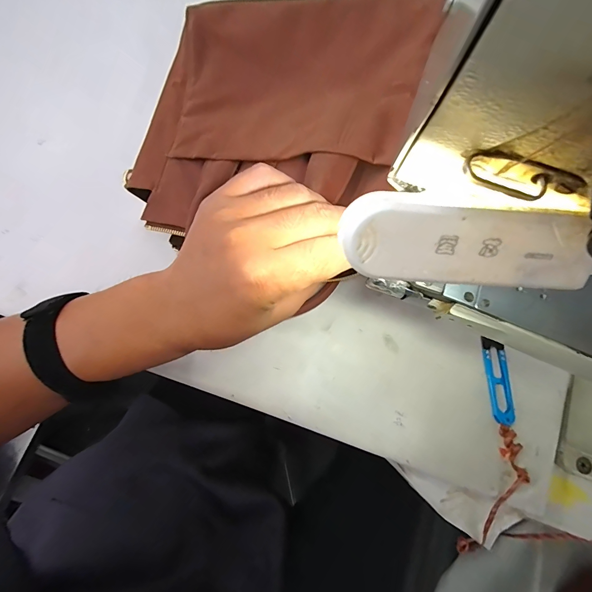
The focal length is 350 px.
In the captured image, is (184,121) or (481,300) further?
(184,121)

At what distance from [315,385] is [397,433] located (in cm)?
8.8

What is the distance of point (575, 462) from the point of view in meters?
0.34

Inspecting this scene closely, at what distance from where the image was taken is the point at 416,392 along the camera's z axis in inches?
13.31

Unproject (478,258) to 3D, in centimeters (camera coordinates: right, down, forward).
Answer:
(5.3, -1.1, 10.2)

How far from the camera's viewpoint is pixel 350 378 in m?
0.34

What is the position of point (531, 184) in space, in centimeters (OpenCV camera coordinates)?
(6.8, -3.2, 10.0)

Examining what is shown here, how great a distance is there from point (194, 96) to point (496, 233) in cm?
31.9

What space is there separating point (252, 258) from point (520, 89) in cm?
12.1

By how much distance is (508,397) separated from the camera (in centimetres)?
33.2

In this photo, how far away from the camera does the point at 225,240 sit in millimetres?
172

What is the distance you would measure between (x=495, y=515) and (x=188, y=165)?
0.43 metres

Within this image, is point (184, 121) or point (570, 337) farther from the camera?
point (184, 121)

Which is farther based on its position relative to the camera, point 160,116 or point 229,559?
point 229,559

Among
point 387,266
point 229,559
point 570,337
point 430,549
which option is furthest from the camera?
point 430,549

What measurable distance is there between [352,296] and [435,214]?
268 mm

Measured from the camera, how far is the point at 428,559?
878 mm

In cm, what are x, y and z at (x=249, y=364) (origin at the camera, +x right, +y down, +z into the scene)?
(-4.6, 6.7, 34.2)

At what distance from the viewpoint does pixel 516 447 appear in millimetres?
316

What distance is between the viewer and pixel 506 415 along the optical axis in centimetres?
32.6

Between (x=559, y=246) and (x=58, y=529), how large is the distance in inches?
20.31

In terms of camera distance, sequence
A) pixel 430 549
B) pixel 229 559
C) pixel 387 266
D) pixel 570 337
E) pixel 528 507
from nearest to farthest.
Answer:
pixel 387 266, pixel 570 337, pixel 528 507, pixel 229 559, pixel 430 549

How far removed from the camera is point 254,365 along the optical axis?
1.124 ft
